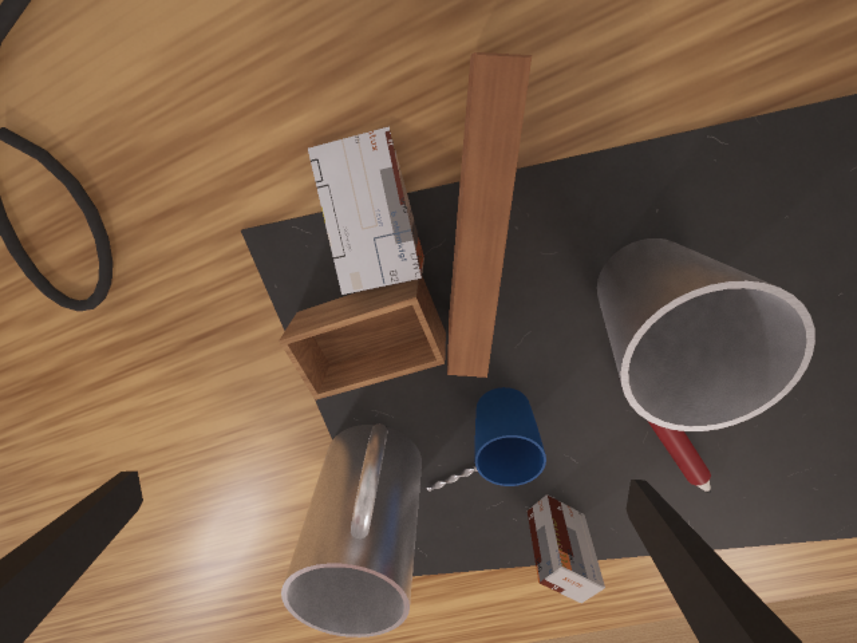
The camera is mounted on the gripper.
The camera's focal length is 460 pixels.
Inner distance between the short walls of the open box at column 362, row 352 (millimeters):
74
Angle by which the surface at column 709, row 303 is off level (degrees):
82
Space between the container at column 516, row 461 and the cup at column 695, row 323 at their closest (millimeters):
65
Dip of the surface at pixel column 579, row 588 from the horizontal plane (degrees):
0
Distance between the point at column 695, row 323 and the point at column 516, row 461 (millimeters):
131
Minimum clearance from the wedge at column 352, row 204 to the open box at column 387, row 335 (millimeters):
7
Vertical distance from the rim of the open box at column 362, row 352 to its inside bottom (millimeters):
30
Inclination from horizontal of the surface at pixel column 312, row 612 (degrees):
90
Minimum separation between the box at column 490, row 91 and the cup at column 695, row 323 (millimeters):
54
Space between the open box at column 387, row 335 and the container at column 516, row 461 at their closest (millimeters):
50
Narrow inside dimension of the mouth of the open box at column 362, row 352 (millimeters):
36
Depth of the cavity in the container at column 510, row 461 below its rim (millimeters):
42
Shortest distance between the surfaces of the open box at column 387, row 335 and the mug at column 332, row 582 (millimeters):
27
